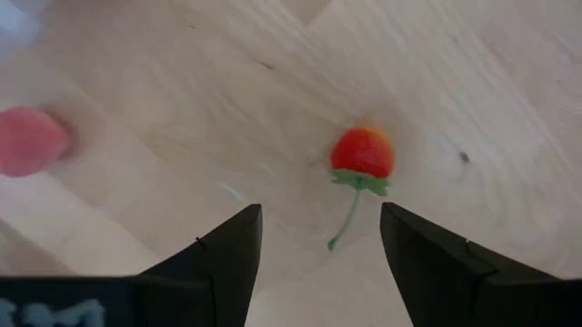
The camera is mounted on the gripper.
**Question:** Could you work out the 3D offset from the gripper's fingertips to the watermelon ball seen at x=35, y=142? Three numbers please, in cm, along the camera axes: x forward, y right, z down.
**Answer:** [2.2, -12.7, -2.9]

